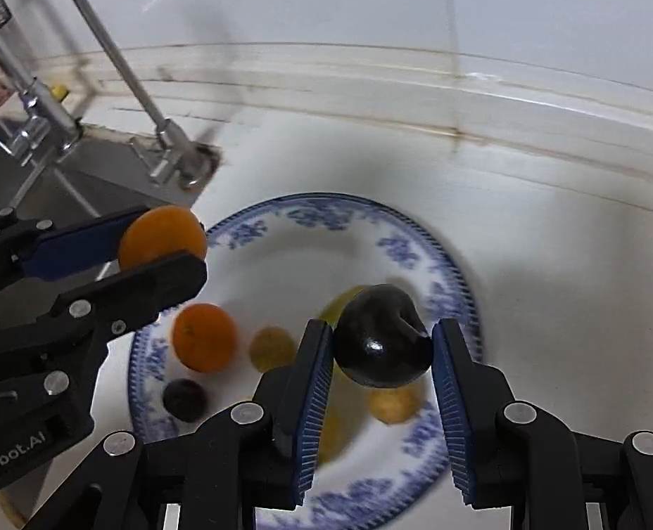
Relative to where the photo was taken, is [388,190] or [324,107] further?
[324,107]

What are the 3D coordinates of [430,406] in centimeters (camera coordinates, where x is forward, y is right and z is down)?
(20.8, 5.1, 7.3)

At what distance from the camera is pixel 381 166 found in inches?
12.00

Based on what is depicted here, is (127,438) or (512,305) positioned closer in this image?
(127,438)

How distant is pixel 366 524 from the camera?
0.604ft

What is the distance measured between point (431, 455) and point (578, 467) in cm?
14.4

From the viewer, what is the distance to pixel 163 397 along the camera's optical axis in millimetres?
239

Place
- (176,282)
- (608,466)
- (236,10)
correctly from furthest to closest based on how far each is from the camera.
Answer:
1. (236,10)
2. (176,282)
3. (608,466)

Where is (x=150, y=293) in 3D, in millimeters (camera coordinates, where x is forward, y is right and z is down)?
(134, -58, 10)

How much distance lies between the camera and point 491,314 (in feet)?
0.757

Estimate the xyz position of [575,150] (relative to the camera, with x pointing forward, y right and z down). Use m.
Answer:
(0.252, 0.168, -0.076)

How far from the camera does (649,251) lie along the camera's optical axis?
213 mm

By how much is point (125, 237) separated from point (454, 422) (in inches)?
5.02

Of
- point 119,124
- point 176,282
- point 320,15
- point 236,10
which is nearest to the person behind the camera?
point 176,282

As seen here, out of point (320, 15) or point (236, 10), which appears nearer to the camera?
point (320, 15)

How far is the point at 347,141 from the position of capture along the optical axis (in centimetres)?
32.7

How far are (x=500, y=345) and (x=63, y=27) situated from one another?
0.614 m

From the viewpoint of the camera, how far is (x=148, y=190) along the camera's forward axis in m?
0.393

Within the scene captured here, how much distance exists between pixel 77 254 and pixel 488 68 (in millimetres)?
259

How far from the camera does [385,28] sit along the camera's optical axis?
26.0 cm

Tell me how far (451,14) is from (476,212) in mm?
129

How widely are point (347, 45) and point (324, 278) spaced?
6.72 inches

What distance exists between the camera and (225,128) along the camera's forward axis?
38.1 centimetres
